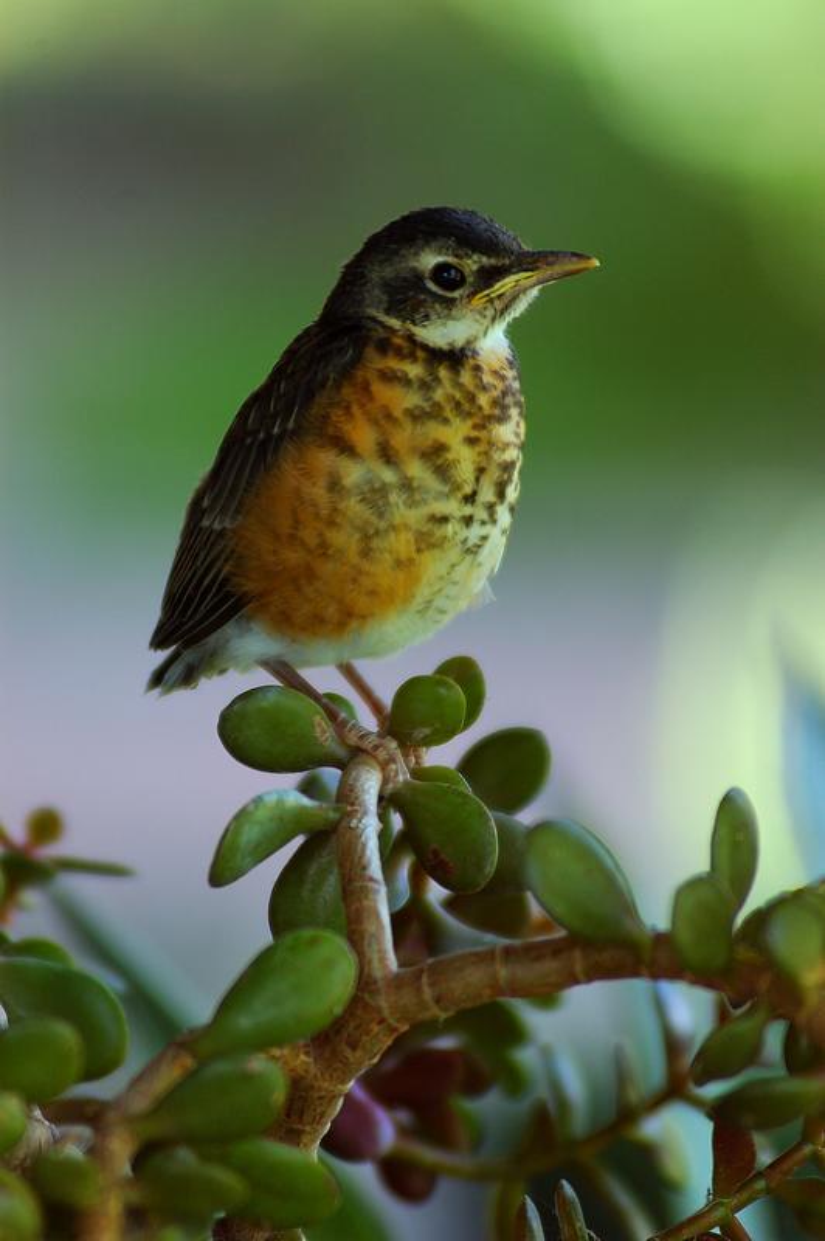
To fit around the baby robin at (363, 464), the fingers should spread 7 cm.
